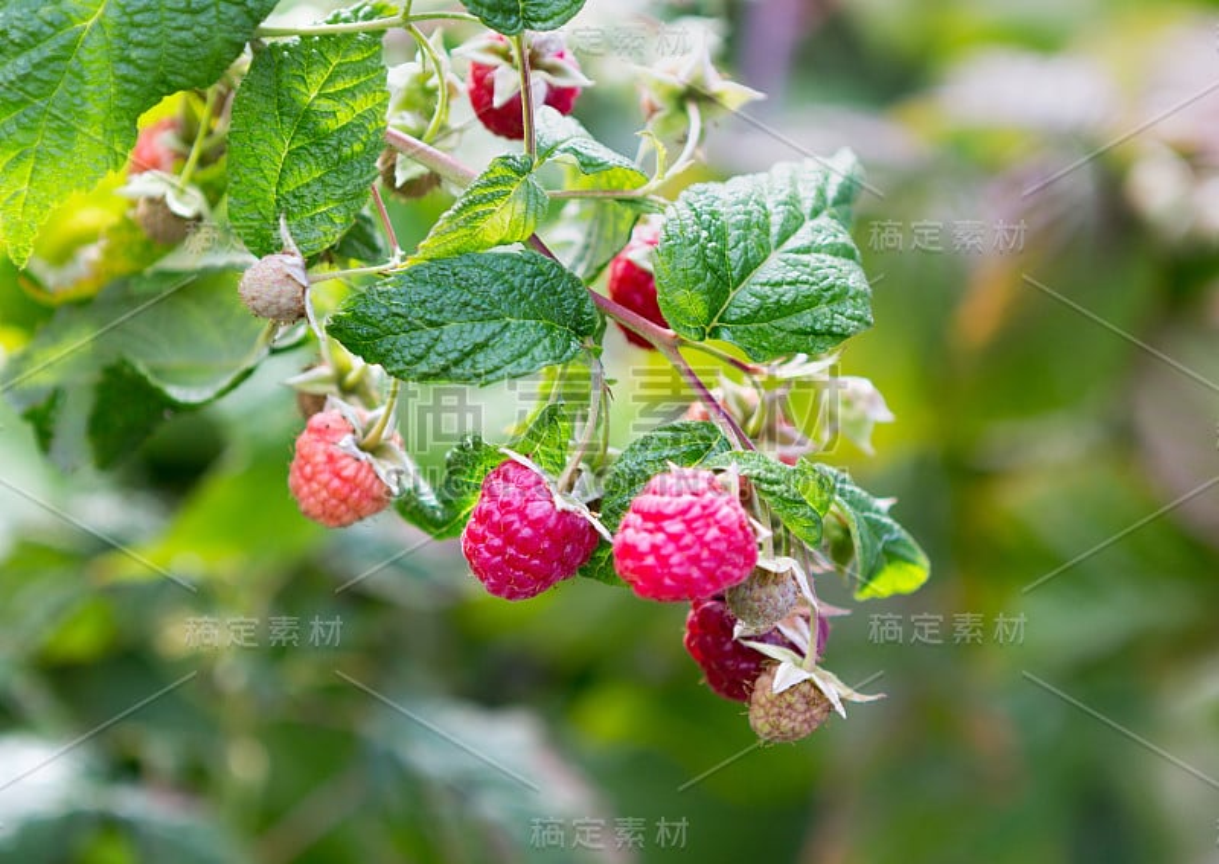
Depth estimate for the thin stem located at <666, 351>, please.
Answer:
The thin stem located at <666, 351> sits about 29.0 cm away.
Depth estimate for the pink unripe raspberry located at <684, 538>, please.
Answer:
The pink unripe raspberry located at <684, 538> sits about 25.9 cm away.
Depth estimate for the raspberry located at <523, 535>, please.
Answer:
The raspberry located at <523, 535> sits about 27.8 cm away.
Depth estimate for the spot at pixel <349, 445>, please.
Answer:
The spot at pixel <349, 445> sits about 29.4 cm away.
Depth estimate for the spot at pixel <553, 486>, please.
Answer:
The spot at pixel <553, 486> sits about 28.3 cm away.
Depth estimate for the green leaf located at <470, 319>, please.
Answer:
The green leaf located at <470, 319> sits about 27.4 cm away.
